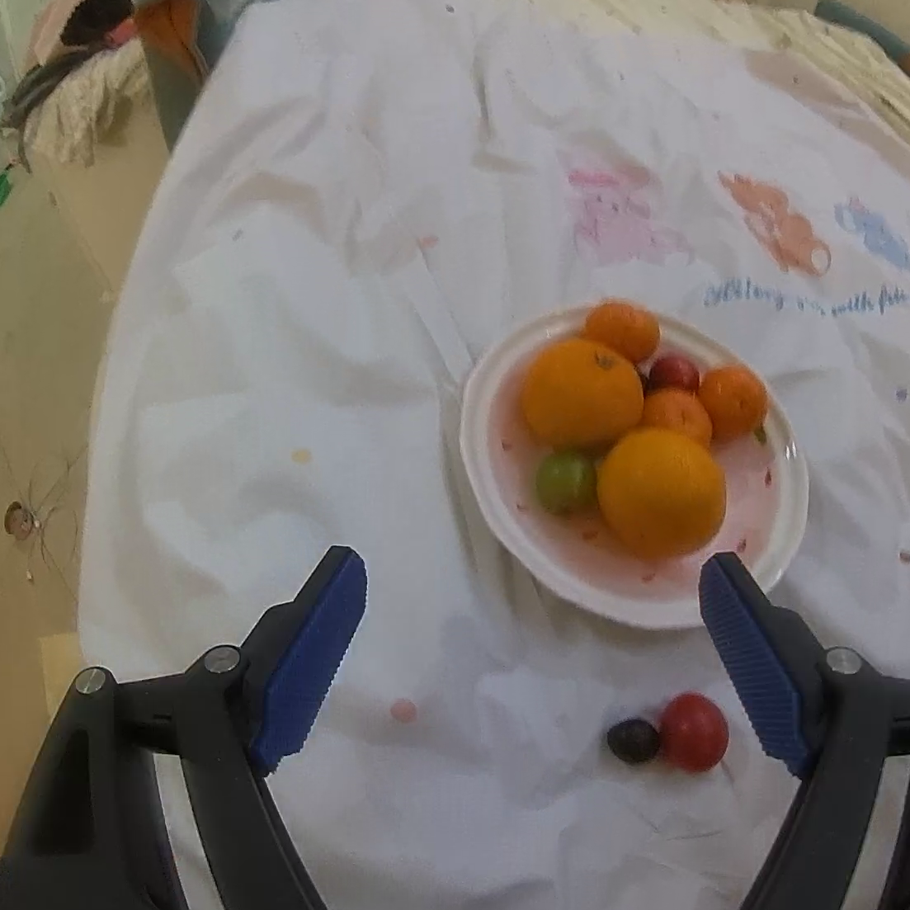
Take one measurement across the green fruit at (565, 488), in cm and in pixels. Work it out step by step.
Physical span ≈ 3.0 cm
Opposite edges: (565, 451), (565, 514)
Apparent span = 514 − 451 = 63 px
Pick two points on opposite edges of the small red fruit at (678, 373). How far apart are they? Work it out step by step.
Physical span ≈ 3.0 cm
Opposite edges: (650, 371), (700, 375)
Apparent span = √((700 − 650)² + (375 − 371)²) = 50 px
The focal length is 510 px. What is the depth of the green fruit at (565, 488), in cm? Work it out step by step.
Depth = focal length × physical span / apparent span = 510 × 3.0 / 63 = 24.3 cm
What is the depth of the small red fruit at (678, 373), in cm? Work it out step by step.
Depth = focal length × physical span / apparent span = 510 × 3.0 / 50 = 30.6 cm
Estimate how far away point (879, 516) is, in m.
0.270
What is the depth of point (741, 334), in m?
0.330
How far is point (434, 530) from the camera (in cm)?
22.7
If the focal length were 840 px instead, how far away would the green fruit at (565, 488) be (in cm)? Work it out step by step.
Depth = focal length × physical span / apparent span = 840 × 3.0 / 63 = 40.0 cm
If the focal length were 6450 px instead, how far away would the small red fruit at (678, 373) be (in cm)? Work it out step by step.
Depth = focal length × physical span / apparent span = 6450 × 3.0 / 50 = 387.0 cm
